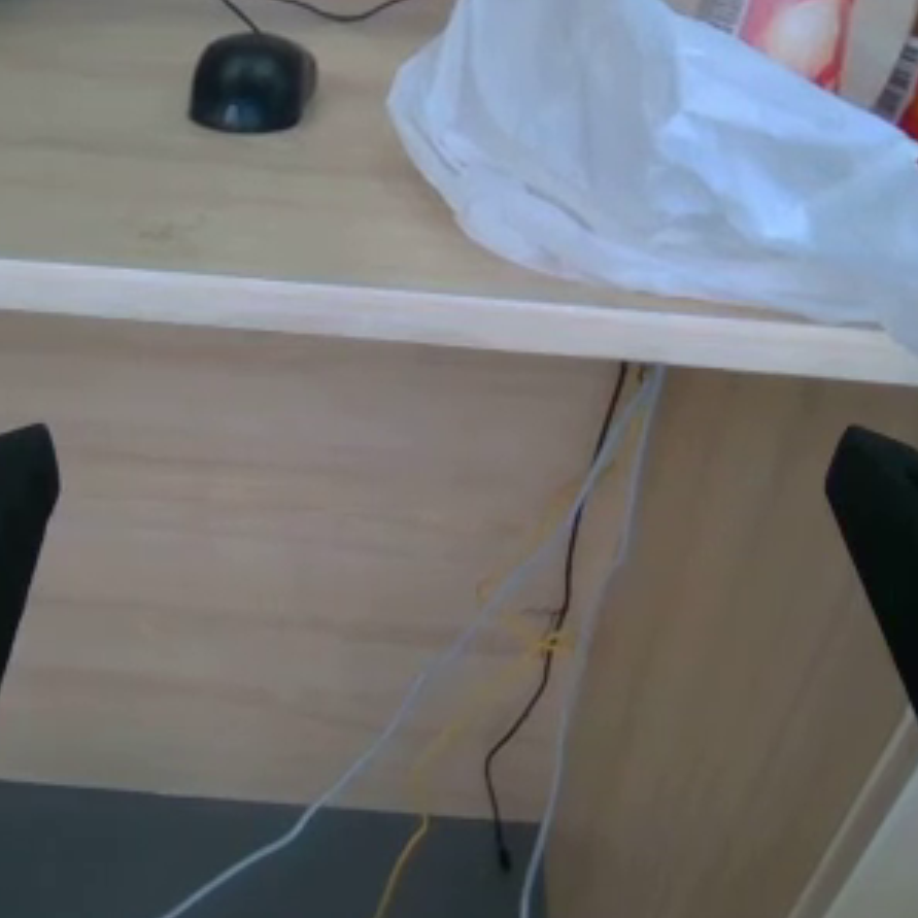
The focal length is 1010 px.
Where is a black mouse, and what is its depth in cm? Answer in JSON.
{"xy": [258, 66], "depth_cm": 46.6}
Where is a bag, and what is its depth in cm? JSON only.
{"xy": [635, 156], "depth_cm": 30.4}
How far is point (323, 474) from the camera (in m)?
0.987
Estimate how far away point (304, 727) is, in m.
1.244
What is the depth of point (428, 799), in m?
1.294
